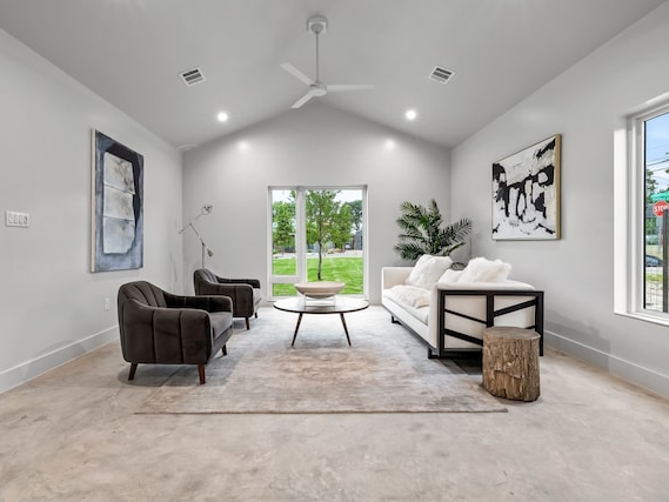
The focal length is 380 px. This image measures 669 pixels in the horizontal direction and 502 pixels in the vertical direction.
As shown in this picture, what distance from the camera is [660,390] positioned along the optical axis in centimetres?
263

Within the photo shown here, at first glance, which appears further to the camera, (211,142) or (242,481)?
(211,142)

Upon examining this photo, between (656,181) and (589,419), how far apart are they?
1916 millimetres

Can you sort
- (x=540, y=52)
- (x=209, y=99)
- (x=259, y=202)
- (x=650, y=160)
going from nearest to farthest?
1. (x=650, y=160)
2. (x=540, y=52)
3. (x=209, y=99)
4. (x=259, y=202)

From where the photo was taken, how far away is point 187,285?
6.28m

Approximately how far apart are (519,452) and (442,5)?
3.47 m

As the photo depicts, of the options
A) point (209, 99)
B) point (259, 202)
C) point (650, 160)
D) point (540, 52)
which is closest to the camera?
point (650, 160)

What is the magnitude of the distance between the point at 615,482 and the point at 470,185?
4.70 meters

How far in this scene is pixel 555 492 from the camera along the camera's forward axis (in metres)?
1.59

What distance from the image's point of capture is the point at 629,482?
5.44 ft

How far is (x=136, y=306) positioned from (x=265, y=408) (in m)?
1.24

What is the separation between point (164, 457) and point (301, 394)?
3.26ft

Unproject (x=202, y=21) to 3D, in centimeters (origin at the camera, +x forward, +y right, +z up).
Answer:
(341, -120, 208)

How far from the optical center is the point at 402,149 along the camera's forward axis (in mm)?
6459

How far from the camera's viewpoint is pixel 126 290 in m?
2.86

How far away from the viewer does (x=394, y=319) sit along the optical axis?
5076 millimetres

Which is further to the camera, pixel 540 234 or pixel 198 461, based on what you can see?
pixel 540 234

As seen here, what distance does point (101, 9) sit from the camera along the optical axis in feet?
9.31

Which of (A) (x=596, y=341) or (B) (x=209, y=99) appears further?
(B) (x=209, y=99)

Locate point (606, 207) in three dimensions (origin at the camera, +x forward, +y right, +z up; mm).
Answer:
(3181, 2251, 361)

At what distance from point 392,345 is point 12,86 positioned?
3.88 meters

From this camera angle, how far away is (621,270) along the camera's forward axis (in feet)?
10.2

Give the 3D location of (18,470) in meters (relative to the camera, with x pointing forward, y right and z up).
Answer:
(1.69, -1.45, -1.00)
